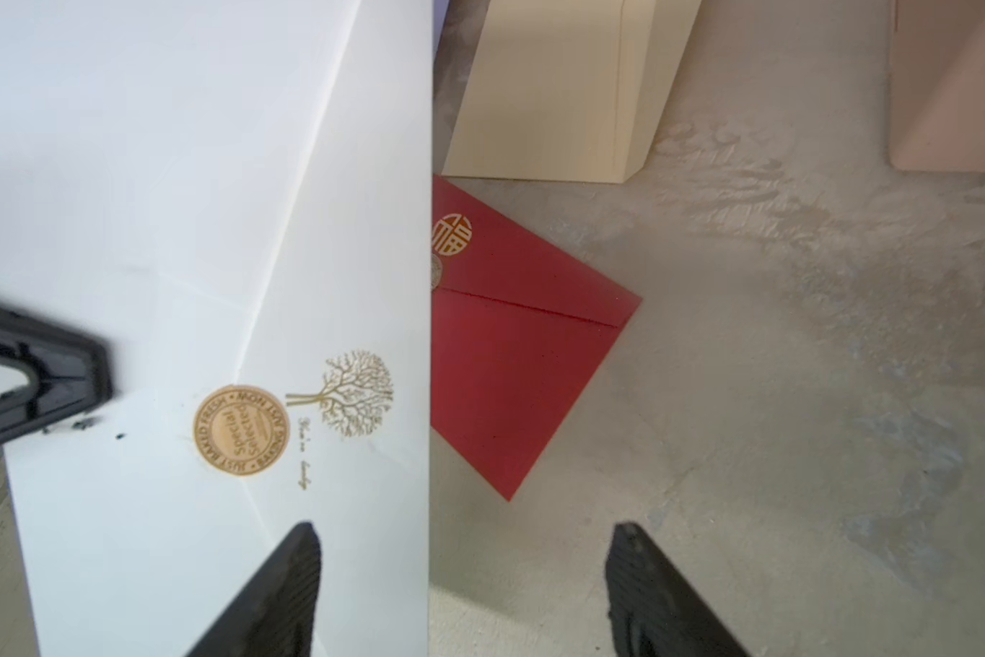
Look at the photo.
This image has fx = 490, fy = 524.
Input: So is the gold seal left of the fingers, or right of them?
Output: left
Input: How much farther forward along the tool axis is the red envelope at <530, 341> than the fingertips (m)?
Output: 0.151 m
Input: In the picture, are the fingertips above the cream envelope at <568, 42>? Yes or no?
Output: no
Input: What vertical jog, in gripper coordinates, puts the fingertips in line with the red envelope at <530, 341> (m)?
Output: 0.049 m down
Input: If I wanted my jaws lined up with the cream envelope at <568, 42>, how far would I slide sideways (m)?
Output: 0.063 m to the right
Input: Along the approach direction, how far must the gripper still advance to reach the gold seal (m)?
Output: 0.050 m
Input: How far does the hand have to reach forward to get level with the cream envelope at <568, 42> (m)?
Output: 0.275 m
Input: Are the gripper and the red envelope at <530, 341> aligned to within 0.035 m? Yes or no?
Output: no
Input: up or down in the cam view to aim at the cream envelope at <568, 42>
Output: up
